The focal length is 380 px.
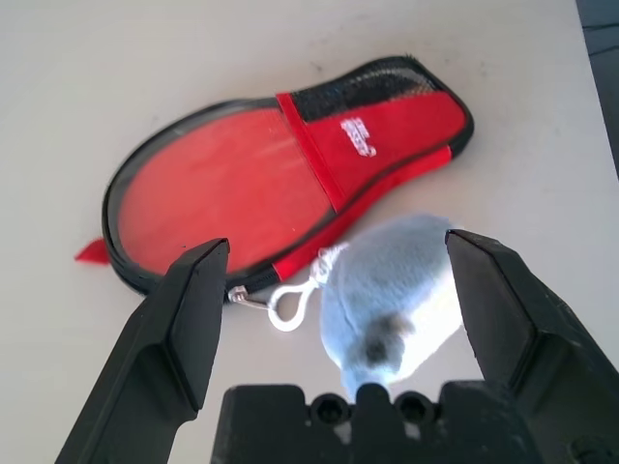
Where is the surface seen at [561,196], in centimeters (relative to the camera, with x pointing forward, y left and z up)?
(26.8, -17.8, 2.6)

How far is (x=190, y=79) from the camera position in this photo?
0.43m

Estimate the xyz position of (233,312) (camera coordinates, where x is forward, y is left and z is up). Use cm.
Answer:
(26.3, 5.2, -5.4)

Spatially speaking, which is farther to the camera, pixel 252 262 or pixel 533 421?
pixel 252 262

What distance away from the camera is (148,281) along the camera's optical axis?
0.27 m

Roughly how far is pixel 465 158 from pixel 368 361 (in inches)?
8.01

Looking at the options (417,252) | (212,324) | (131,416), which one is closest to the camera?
(131,416)

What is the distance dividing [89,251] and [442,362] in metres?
0.28

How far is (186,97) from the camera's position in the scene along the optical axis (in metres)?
0.41

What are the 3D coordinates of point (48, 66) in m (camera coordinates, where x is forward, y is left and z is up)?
(0.484, 0.332, 0.214)

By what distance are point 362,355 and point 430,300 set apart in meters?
0.04

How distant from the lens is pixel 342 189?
0.904ft

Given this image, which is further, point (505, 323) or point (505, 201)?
point (505, 201)

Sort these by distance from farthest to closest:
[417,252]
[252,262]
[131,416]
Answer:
[252,262]
[417,252]
[131,416]

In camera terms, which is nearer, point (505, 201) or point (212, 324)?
point (212, 324)

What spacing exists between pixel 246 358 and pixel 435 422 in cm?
19.8

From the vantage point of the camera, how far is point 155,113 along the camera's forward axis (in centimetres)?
40.0

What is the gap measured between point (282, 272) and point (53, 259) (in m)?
0.20

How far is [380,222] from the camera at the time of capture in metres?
0.28

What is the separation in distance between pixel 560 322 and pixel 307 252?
0.637 feet

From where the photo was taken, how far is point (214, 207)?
301 millimetres

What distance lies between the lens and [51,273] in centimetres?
30.2

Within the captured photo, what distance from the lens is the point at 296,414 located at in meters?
0.06
